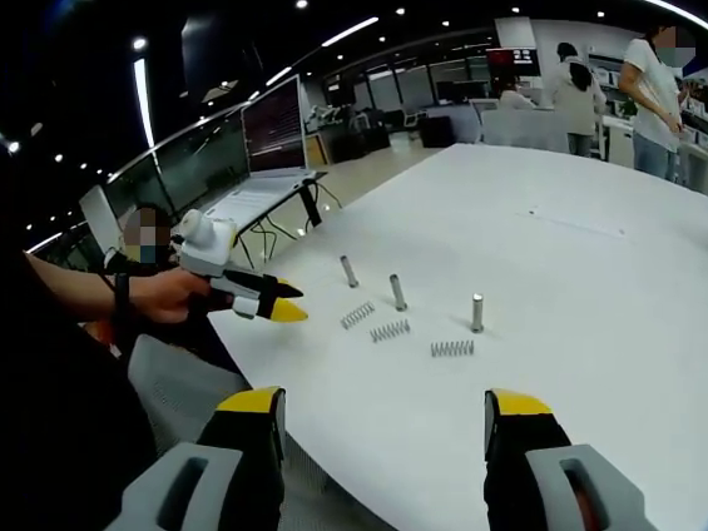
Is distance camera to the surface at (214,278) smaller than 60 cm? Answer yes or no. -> Yes.
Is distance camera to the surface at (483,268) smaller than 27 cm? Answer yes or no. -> No.
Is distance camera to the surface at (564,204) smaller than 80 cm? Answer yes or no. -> Yes.
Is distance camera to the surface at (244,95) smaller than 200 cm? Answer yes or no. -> No.
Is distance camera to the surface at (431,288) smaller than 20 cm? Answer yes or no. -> No.
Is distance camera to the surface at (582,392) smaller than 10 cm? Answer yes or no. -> No.
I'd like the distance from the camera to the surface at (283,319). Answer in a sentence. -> The camera depth at the surface at (283,319) is 33.2 cm.
